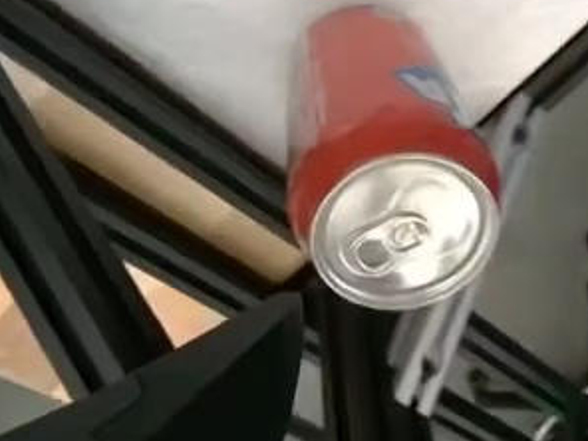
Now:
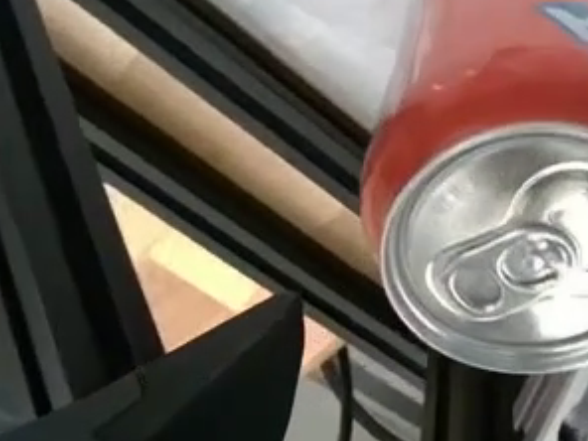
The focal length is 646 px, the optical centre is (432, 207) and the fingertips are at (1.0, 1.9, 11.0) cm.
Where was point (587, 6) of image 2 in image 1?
[426, 69]
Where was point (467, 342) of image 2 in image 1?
[367, 292]
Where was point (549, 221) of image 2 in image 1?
[413, 210]
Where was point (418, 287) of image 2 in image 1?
[334, 259]
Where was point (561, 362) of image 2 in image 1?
[424, 299]
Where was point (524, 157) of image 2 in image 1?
[396, 173]
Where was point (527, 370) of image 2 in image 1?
[404, 306]
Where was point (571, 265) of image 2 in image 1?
[428, 236]
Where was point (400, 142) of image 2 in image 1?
[316, 169]
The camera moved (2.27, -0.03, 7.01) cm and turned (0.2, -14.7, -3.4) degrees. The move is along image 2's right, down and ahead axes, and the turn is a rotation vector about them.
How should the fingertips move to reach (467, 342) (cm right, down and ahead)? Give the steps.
Match in image 1: (367, 292)
Lens distortion: small
With the camera's turn undone = (367, 292) rotated by (-0.2, 14.7, 3.4) degrees = (529, 296)
Parallax in x = 529 - 467 = 62 px
Pixels from centre = 529 - 432 = 97 px
Depth = (focal length × move right - pixels from centre × move ahead) / parallax = (646 × 2.27 - 97 × 7.01) / 62 = (1466.42 - 679.97) / 62 = 786.45 / 62 = 12.7 cm
Right of the camera = (x - centre x) × depth / focal length = (467 - 432) × 12.7 / 646 = 0.7 cm
Down from the camera = (y - centre y) × depth / focal length = (342 - 207) × 12.7 / 646 = 2.7 cm
Offset = (right, down, depth) - fingertips = (0.7, 2.7, 12.7) - (1.0, 1.9, 11.0) = (-0.3, 0.8, 1.7) cm
Between the fingers? maybe
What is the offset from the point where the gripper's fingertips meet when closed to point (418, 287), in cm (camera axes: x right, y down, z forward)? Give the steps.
Match in image 1: (334, 259)
Lens distortion: small
With the camera's turn undone = (334, 259) rotated by (-0.2, 14.7, 3.4) degrees = (498, 260)
Parallax in x = 498 - 418 = 80 px
Pixels from centre = 498 - 432 = 66 px
Depth = (focal length × move right - pixels from centre × move ahead) / parallax = (646 × 2.27 - 66 × 7.01) / 80 = (1466.42 - 462.66) / 80 = 1003.76 / 80 = 12.5 cm
Right of the camera = (x - centre x) × depth / focal length = (418 - 432) × 12.5 / 646 = -0.3 cm
Down from the camera = (y - centre y) × depth / focal length = (287 - 207) × 12.5 / 646 = 1.5 cm
Offset = (right, down, depth) - fingertips = (-0.3, 1.5, 12.5) - (1.0, 1.9, 11.0) = (-1.3, -0.4, 1.5) cm
Between the fingers? no
